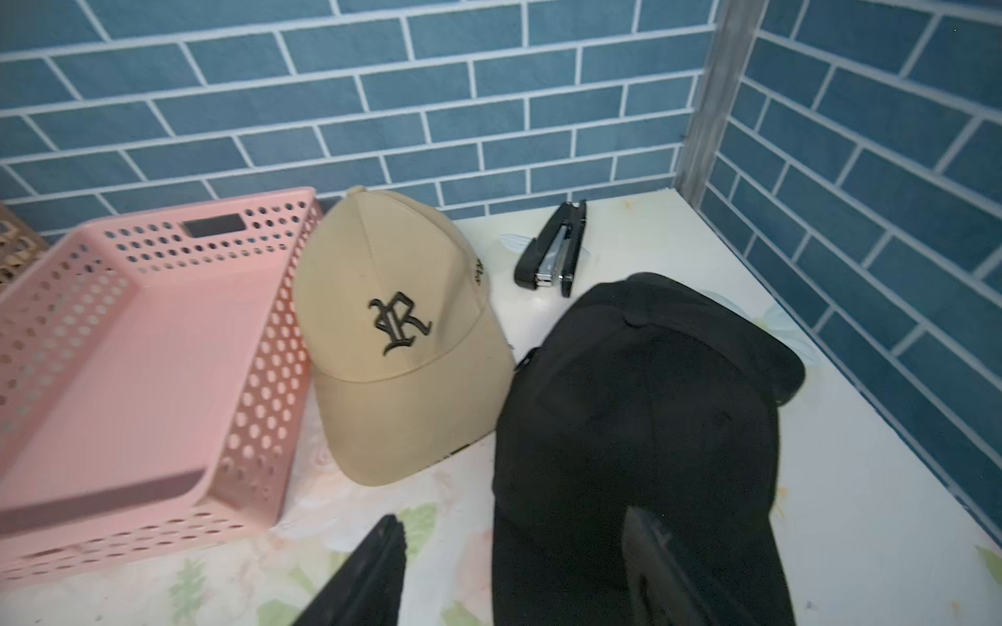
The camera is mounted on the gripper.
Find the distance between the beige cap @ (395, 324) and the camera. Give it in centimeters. approx. 28.5 cm
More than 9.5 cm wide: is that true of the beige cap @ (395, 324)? yes
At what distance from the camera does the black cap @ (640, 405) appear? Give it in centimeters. approx. 19.2 cm
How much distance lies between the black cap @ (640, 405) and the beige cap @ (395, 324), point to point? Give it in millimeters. approx. 192 mm
